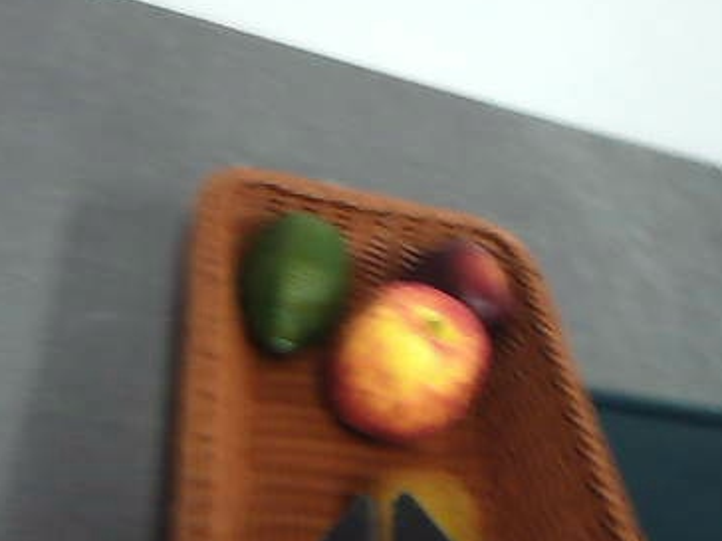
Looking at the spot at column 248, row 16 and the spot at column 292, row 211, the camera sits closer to the spot at column 292, row 211.
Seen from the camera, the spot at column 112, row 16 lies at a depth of 687 millimeters.
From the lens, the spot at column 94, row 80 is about 613 millimeters away.
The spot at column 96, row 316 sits 452 millimeters from the camera.
